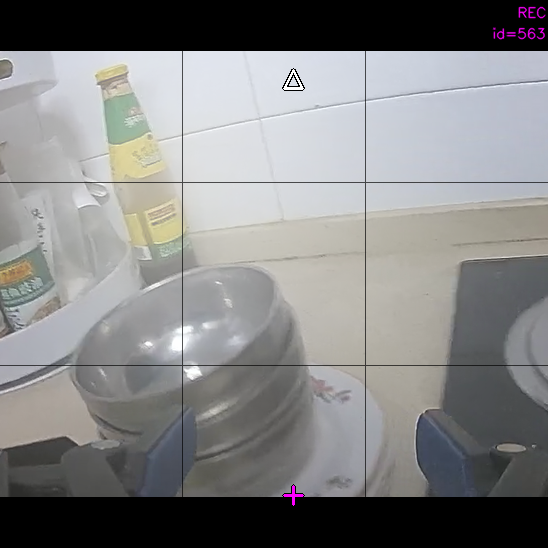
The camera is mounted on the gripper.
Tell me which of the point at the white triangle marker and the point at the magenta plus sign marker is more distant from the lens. point at the white triangle marker
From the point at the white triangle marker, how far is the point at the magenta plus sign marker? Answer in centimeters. 45
